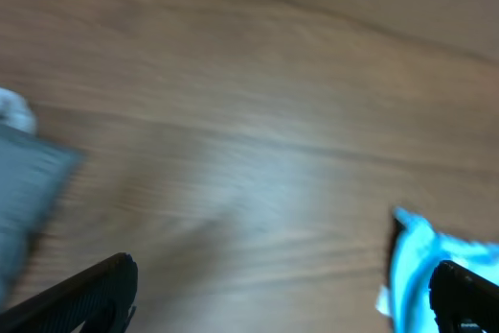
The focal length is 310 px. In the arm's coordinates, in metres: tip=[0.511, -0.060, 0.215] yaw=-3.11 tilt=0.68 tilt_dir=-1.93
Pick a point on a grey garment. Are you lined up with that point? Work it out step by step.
Grey garment: at (26, 166)
Where the gripper would land if it went straight down: (217, 230)
Offset right in the image ≈ -0.141 m
Offset up in the image ≈ 0.047 m
Image right, in the arm's axes = (cos(yaw), sin(yaw)) = (cos(-3.11), sin(-3.11)) = (-1.000, -0.032)
Image up, in the arm's axes = (-sin(yaw), cos(yaw)) = (0.032, -1.000)
Move = offset right × image right + offset up × image up = -0.141 × (-1.000, -0.032) + 0.047 × (0.032, -1.000) = (0.143, -0.042) m
Target = tip + move = (0.511, -0.060) + (0.143, -0.042) = (0.654, -0.102) m
Distance to move = √(0.143² + (-0.042)²) = 0.149 m
Lined up (within 0.02 m)? 0.149 ≥ 0.02, so no
